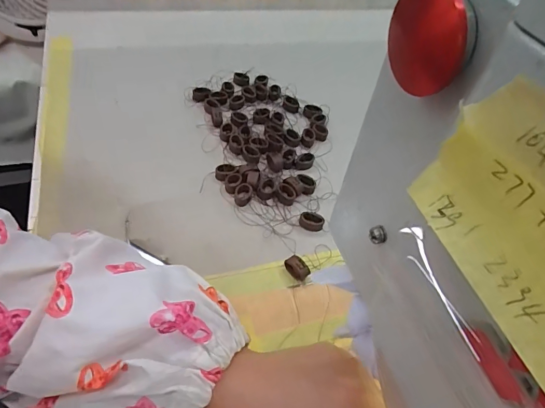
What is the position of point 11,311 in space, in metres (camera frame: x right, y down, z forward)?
(-0.143, 0.059, 0.221)

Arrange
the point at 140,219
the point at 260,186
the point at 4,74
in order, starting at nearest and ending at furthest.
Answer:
the point at 140,219, the point at 260,186, the point at 4,74

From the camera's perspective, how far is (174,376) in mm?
209

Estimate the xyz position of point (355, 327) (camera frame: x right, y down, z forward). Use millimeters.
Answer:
(41, 62, 210)

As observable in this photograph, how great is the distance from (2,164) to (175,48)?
1.199 feet

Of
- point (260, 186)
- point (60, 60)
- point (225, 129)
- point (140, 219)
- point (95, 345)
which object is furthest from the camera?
point (60, 60)

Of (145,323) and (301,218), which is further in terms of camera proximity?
(301,218)

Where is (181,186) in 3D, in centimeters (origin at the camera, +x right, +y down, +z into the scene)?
(-8.4, -1.7, 37.9)

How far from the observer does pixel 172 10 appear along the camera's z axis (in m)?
0.62

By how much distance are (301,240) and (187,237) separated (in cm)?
9.5

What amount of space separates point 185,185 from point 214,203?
35 millimetres

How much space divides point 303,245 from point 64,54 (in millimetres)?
393

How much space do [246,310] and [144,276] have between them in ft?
0.31

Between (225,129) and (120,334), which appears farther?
(225,129)

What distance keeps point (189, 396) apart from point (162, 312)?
4.5 cm

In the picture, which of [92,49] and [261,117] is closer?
[261,117]

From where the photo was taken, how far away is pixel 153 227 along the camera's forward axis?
0.34 m

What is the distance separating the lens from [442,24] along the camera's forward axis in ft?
0.34

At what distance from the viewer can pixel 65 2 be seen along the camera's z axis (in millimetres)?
609

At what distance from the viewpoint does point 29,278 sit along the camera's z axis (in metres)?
0.23

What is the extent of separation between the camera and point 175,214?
0.35 meters

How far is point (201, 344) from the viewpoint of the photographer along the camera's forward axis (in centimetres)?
22.0

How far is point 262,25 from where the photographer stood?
62.3 cm
